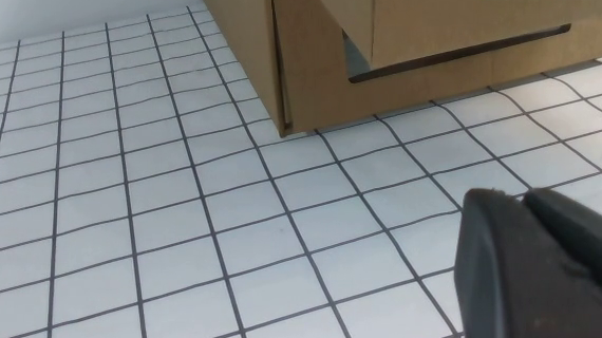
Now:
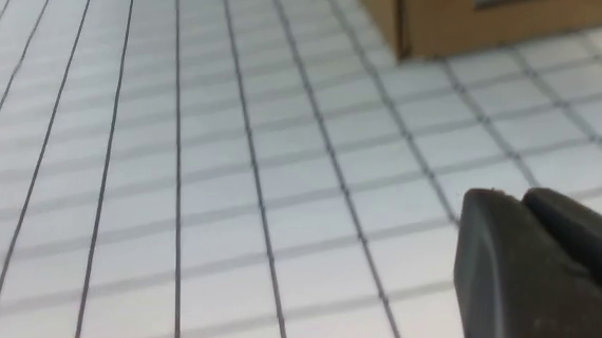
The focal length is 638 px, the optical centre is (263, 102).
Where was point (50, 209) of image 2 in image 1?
out of view
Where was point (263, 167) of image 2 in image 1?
[143, 253]
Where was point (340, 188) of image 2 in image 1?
[222, 275]
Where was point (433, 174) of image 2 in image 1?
[310, 253]
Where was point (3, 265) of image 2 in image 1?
out of view
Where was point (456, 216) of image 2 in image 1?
[331, 296]
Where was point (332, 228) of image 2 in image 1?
[210, 318]
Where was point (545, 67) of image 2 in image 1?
[414, 138]
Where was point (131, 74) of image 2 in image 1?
[8, 155]
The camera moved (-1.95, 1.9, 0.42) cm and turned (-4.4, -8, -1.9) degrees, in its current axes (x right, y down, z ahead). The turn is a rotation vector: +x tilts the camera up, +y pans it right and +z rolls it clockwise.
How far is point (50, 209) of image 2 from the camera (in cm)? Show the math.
Match in image 1: out of view, so can't triangulate
Estimated depth ≈ 38.5 cm
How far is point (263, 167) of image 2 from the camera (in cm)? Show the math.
Match in image 1: (143, 253)
Lens distortion: small
Without the rotation = (143, 253) rotated by (4.4, 8, 1.9) degrees = (231, 198)
Shift in x = 231 - 263 = -32 px
Pixels from centre = 231 - 263 = -32 px
Depth = (focal length · move right - pixels from centre · move ahead) / shift = (638 · (-1.95) - (-32) · 0.42) / (-32) = (-1244.1 - (-13.44)) / (-32) = -1230.66 / (-32) = 38.5 cm
